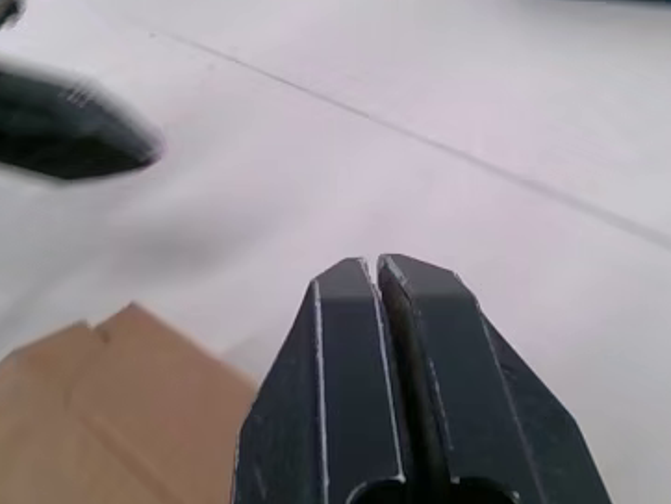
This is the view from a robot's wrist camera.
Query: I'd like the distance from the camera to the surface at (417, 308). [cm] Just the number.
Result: 7.6
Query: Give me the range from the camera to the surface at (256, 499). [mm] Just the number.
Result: 60
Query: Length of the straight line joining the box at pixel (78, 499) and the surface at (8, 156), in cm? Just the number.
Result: 12.8
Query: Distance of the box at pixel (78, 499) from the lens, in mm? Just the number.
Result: 147
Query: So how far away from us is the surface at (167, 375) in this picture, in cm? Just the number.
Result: 17.6
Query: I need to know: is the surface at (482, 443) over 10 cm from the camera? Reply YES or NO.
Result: NO
